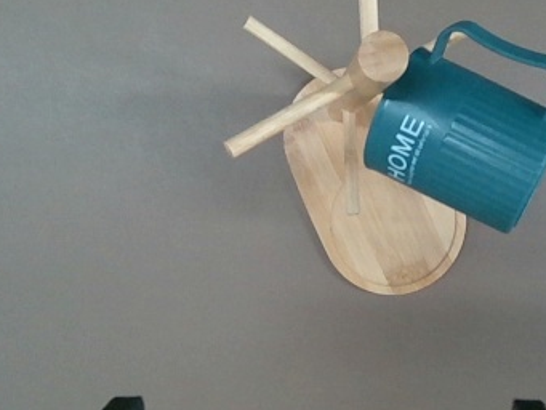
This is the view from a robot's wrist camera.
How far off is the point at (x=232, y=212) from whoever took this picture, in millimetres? 586
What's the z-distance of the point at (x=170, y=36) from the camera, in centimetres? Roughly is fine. 58
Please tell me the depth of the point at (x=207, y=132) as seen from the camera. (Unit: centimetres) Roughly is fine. 58
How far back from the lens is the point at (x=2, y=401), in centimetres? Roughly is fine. 60
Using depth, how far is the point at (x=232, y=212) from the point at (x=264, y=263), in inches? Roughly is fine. 2
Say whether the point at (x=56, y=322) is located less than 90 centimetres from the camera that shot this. yep
